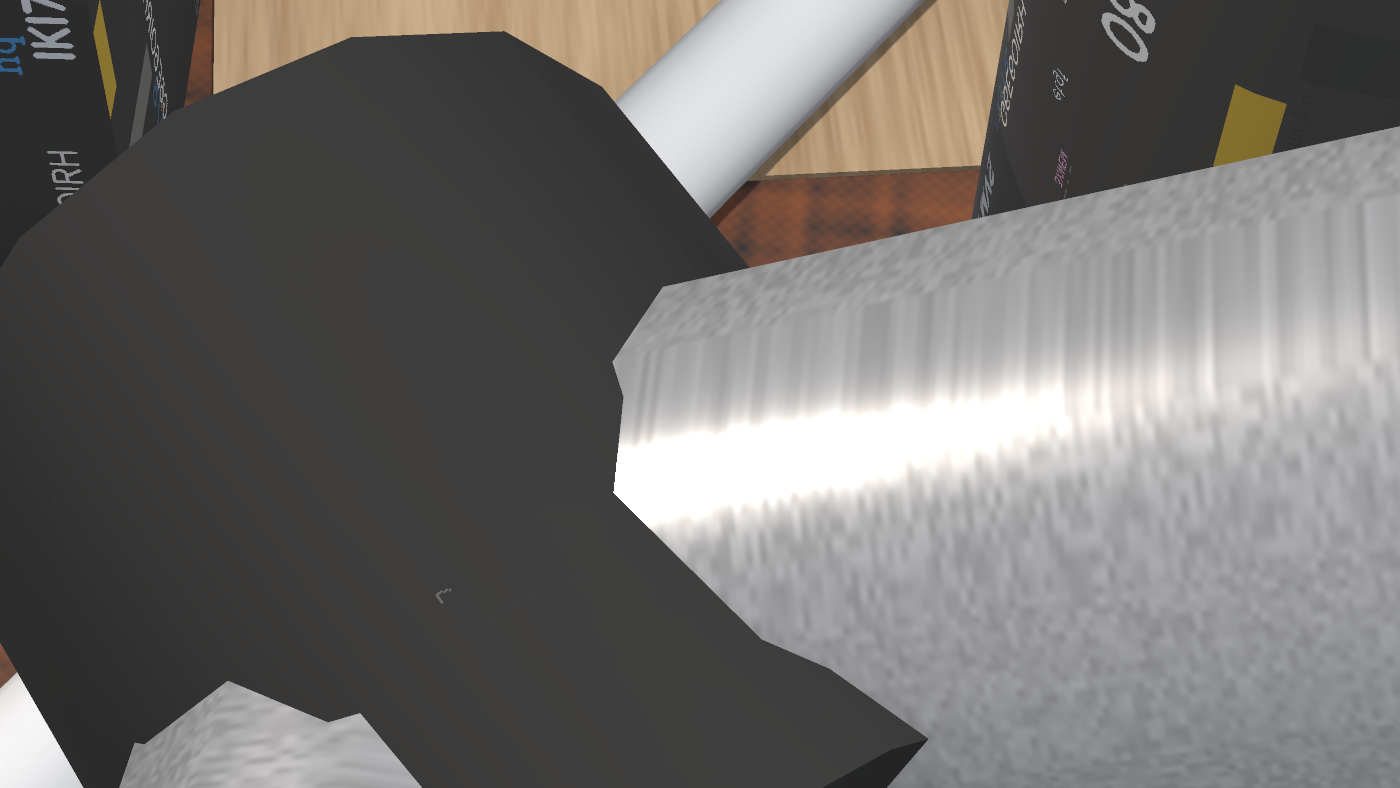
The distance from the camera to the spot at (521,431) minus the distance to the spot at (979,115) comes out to -24.5 cm.
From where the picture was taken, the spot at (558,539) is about 25.5 cm away.
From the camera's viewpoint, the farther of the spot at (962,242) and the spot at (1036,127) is the spot at (1036,127).
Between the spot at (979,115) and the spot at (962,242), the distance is 24.7 cm.
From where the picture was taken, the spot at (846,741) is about 24.4 cm away.
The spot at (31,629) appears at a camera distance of 28.7 cm.
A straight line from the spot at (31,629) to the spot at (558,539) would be 6.4 cm long.
